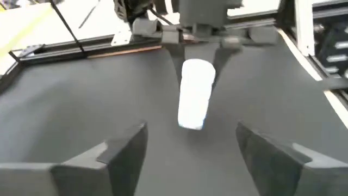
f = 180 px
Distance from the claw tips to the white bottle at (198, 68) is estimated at 12.8 cm.
